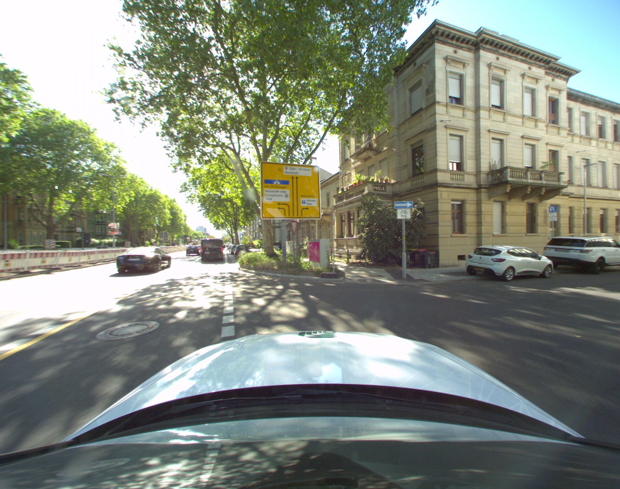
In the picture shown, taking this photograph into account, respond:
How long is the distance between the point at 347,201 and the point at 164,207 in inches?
2543

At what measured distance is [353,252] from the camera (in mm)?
17631

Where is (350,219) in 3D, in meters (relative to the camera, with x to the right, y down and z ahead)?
(2.92, -1.92, 18.82)

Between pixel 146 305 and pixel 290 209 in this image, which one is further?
pixel 290 209

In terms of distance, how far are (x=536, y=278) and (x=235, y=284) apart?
1312 cm

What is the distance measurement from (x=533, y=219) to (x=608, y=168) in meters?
11.3

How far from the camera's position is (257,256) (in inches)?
616

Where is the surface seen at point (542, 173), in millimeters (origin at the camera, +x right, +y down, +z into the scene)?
(13889, -4163, 14099)

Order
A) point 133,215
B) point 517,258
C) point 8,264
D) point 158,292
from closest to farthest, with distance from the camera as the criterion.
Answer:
point 158,292 → point 517,258 → point 8,264 → point 133,215

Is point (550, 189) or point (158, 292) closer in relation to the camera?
point (158, 292)

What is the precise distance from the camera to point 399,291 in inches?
301

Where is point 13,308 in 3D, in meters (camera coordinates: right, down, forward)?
(-7.14, 1.54, 5.51)

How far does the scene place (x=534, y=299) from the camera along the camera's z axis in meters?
6.37

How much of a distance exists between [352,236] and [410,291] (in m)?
11.3

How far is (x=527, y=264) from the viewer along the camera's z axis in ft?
32.8

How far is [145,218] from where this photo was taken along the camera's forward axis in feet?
222

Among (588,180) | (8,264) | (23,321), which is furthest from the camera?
(588,180)

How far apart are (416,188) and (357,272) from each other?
7.01 metres

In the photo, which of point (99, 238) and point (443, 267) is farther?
point (99, 238)

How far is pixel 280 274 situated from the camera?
1125cm

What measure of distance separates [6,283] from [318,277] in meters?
12.6

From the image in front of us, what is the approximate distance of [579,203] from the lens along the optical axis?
1815cm

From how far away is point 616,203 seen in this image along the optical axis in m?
19.7
